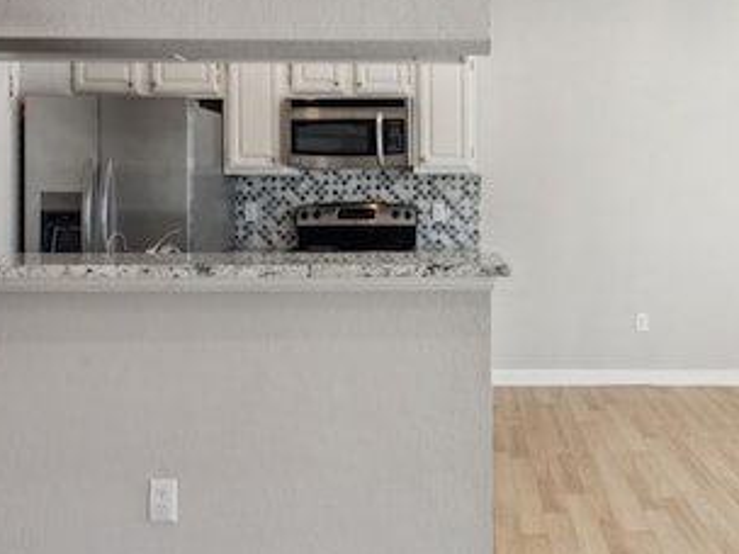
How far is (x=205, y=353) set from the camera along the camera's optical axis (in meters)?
2.28

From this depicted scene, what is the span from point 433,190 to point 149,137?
1688 mm

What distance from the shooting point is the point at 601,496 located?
10.7 ft

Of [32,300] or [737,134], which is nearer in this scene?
[32,300]

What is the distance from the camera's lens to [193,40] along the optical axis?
7.29ft

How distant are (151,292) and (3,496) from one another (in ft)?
2.21

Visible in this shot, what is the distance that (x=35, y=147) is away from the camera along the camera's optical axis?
410 centimetres

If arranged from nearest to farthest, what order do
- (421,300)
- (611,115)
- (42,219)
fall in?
(421,300)
(42,219)
(611,115)

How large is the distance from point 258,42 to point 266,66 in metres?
2.40

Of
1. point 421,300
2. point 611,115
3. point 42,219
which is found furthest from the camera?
point 611,115

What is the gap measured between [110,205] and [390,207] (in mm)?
1542

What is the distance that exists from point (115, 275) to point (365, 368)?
0.69 m

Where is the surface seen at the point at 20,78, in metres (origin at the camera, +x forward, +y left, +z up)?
(4.54, 1.86, 1.08)

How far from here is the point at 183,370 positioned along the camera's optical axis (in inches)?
90.3

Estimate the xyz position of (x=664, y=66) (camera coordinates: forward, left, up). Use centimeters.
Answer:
(479, -186, 132)

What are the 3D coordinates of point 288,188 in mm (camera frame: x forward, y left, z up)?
(4930, 475, 546)

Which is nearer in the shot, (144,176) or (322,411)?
(322,411)

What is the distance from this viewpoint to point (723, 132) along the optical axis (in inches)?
188

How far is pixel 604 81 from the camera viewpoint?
191 inches

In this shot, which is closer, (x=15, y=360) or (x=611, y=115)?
(x=15, y=360)

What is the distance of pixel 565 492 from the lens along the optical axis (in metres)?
3.33

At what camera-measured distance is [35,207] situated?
4.11m

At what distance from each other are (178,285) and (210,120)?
243cm
